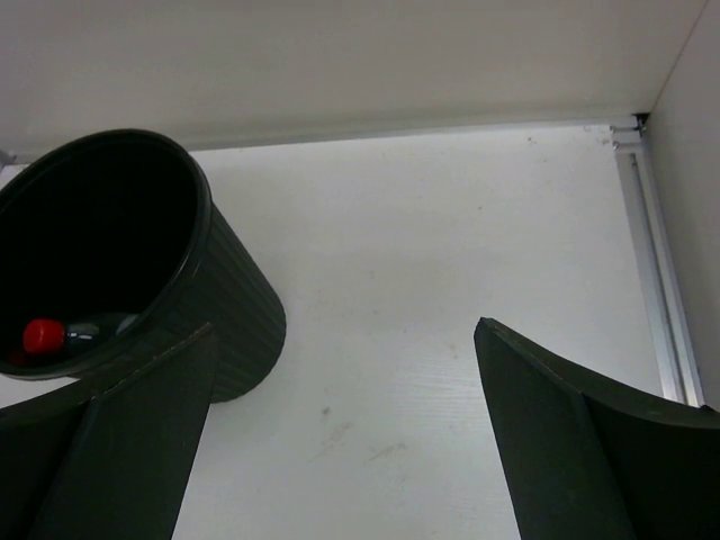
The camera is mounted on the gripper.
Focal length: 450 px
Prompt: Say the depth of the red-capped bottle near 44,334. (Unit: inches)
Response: 15.1 in

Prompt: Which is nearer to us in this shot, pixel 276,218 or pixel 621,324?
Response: pixel 621,324

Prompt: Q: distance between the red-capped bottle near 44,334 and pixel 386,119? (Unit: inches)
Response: 21.5 in

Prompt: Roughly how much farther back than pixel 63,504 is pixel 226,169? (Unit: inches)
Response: 26.4 in

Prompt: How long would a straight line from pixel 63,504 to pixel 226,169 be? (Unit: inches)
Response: 28.6 in

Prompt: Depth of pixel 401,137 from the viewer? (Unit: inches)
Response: 27.6 in

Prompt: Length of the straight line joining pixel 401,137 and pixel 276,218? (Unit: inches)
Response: 9.2 in

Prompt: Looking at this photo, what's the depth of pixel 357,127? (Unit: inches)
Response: 28.8 in

